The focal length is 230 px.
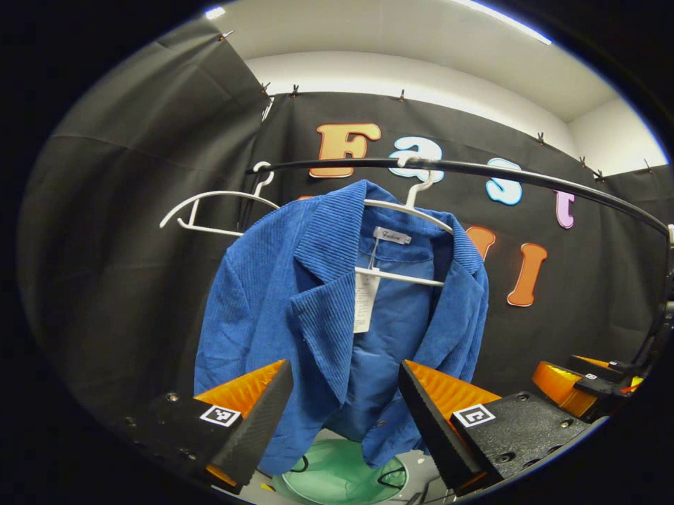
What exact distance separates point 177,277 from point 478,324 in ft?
2.968

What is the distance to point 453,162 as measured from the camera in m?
0.247

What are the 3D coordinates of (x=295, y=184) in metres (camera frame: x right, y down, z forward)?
(-0.189, -0.346, 0.949)

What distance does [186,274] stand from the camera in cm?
71.0

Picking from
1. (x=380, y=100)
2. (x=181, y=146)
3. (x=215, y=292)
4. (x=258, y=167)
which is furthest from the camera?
(x=380, y=100)

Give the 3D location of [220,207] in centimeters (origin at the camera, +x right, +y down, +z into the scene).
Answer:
(-50.6, -21.8, 86.0)

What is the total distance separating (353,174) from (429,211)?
0.629 meters

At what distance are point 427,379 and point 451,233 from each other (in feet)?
0.873

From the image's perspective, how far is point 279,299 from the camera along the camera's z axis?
23.0cm

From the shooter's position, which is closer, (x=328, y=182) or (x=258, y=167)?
(x=258, y=167)

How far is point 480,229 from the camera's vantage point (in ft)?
2.283

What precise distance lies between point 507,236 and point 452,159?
413 mm

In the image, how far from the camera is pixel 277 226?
0.248 m

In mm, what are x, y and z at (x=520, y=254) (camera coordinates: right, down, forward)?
(682, 5, 634)

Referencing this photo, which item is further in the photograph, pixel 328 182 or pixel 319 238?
pixel 328 182

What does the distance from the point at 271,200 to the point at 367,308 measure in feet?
2.834

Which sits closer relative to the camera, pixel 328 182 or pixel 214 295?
pixel 214 295

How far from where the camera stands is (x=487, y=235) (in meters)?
0.686

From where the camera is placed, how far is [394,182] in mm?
825

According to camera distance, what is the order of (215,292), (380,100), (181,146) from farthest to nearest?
(380,100), (181,146), (215,292)

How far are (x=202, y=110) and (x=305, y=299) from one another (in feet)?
3.096

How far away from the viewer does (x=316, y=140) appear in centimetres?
93.9

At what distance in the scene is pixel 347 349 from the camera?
0.254 m
